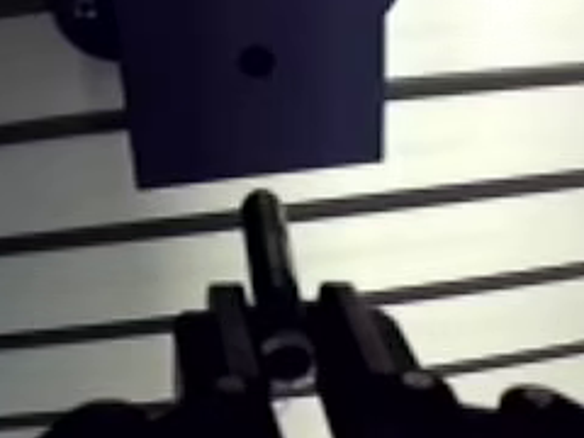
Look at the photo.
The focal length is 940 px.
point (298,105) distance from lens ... 265 mm
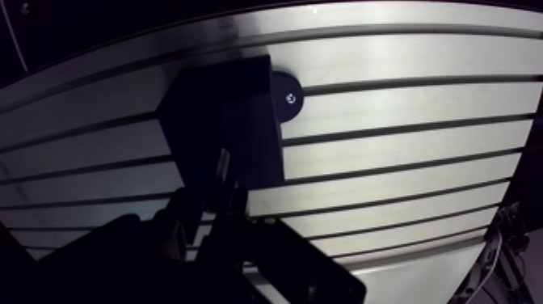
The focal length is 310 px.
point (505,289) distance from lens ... 1464 mm
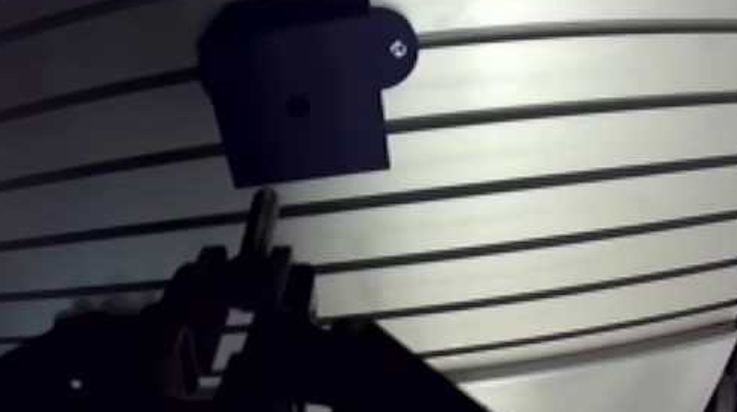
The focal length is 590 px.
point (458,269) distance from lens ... 398 mm
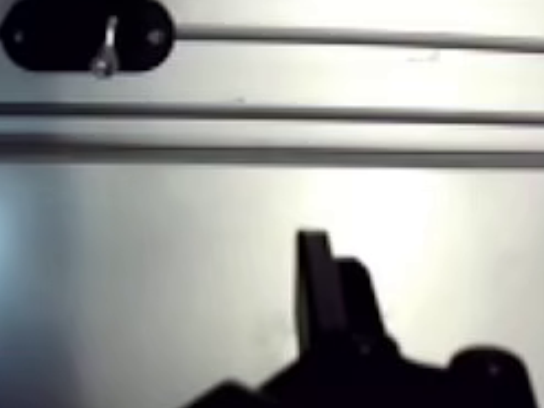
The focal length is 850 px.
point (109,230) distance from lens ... 544 mm
